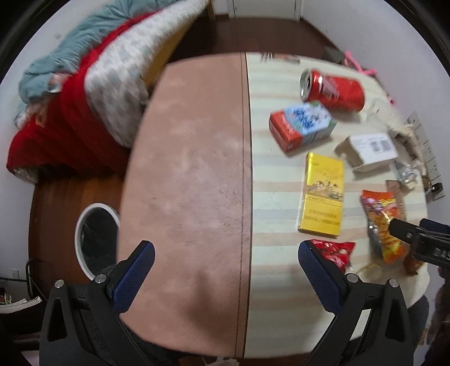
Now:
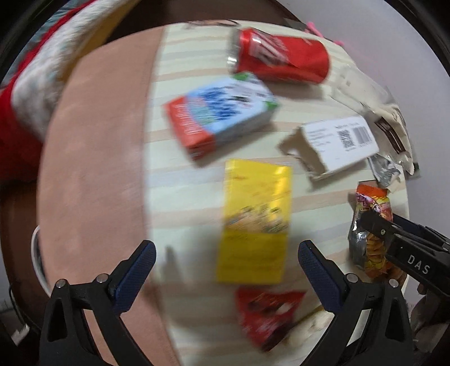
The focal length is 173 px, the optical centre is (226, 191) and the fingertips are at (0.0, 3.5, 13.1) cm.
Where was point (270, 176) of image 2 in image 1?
[332, 165]
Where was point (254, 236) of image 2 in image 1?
[324, 199]
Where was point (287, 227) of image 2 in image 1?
[342, 197]
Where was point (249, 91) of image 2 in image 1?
[319, 113]
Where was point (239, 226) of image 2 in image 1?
[314, 192]
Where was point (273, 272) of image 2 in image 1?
[334, 226]
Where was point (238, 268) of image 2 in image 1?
[313, 219]
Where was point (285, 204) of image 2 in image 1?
[340, 183]
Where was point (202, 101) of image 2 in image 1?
[295, 115]
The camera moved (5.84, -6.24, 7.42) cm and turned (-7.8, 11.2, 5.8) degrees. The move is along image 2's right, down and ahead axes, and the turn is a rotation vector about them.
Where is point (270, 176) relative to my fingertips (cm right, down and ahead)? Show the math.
In image 1: (332, 165)
Lens distortion: too large to triangulate
Estimated depth ≈ 14.4 cm
Right of the camera = (x - centre x) × depth / focal length = (270 - 226) × 14.4 / 173 = 3.7 cm
Down from the camera = (y - centre y) × depth / focal length = (176 - 191) × 14.4 / 173 = -1.2 cm
Offset = (right, down, depth) - fingertips = (3.7, -1.2, 14.4) - (0.0, 3.5, 13.1) = (3.7, -4.7, 1.3) cm
Between the fingers? no
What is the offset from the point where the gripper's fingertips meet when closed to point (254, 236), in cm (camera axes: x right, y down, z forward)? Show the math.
In image 1: (324, 199)
Lens distortion: significant, but it mostly cancels in the depth
Without the rotation = (324, 199) rotated by (7.8, -11.2, -5.8) degrees = (283, 168)
Disparity in y = 168 - 236 = -68 px
Pixels from centre = 168 - 191 = -23 px
Depth = (focal length × move down - pixels from centre × move ahead) / disparity = (173 × (-6.24) - (-23) × 7.42) / (-68) = (-1079.52 - (-170.66)) / (-68) = -908.86 / (-68) = 13.4 cm
Right of the camera ≈ 2.3 cm
Down from the camera ≈ 3.6 cm
Offset = (right, down, depth) - fingertips = (2.3, 3.6, 13.4) - (0.0, 3.5, 13.1) = (2.3, 0.1, 0.3) cm
Between the fingers? maybe
